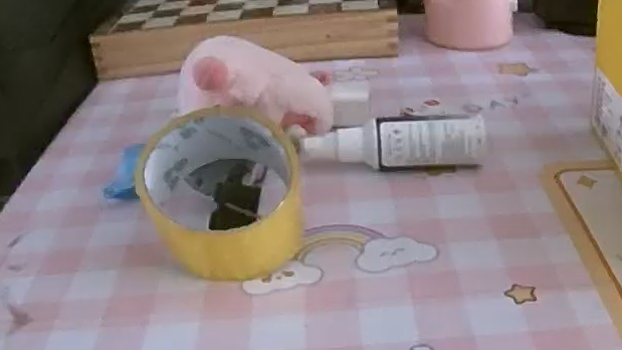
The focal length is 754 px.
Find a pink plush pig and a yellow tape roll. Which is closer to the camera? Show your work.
Pink plush pig: pixel (255, 81), depth ≈ 47.8 cm
Yellow tape roll: pixel (221, 197), depth ≈ 39.0 cm
Depths: 39.0 < 47.8
Answer: yellow tape roll
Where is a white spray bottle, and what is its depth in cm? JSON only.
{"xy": [402, 141], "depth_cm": 45.8}
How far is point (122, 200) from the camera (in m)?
0.476
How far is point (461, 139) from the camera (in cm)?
45.4
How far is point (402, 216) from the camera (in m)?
0.431
